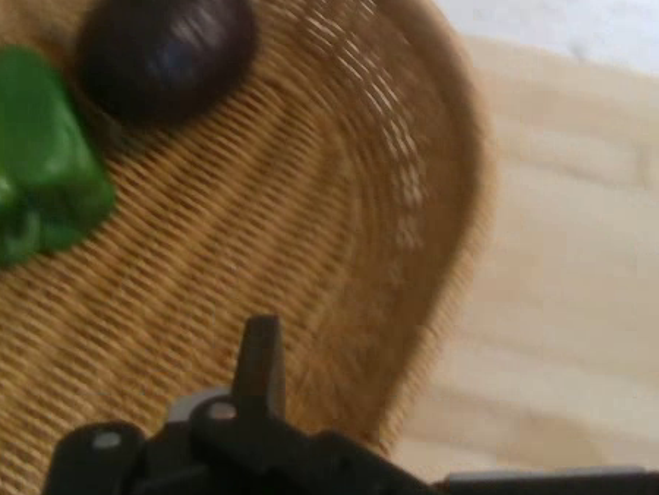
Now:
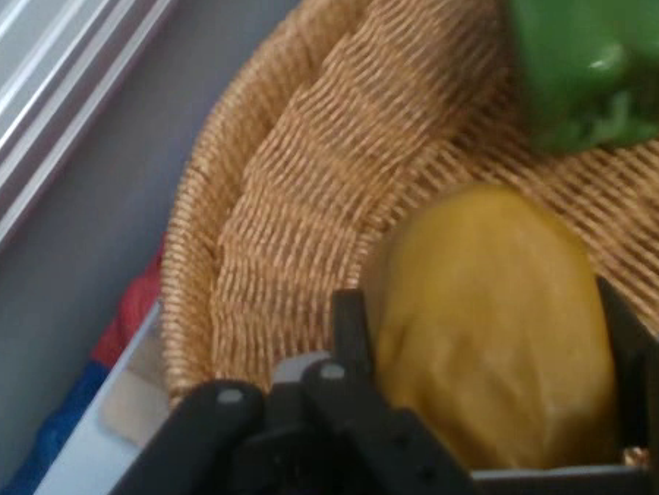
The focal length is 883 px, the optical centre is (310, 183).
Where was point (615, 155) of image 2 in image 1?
[55, 259]
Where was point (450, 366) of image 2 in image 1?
out of view
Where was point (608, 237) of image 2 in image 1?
[50, 332]
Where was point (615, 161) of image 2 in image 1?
[55, 264]
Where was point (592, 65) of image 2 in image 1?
out of view
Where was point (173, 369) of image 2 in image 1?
out of view
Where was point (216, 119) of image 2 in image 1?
out of view
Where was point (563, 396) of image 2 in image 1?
out of view
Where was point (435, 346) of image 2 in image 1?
out of view
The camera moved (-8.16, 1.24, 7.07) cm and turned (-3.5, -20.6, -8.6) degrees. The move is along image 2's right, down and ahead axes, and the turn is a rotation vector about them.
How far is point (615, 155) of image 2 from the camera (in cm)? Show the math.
In image 1: (55, 259)
Lens distortion: small
Without the rotation = (55, 259) rotated by (3.5, 20.6, 8.6) degrees = (374, 189)
Shift in x = 374 - 615 = -241 px
Pixels from centre = 374 - 310 = 64 px
Depth = (focal length * move right - pixels from centre * move ahead) / shift = (883 * (-8.16) - 64 * 7.07) / (-241) = (-7205.28 - 452.48) / (-241) = -7657.76 / (-241) = 31.8 cm
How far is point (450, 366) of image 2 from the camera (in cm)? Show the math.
In image 1: out of view, so can't triangulate
Depth by eye ~ 14.9 cm
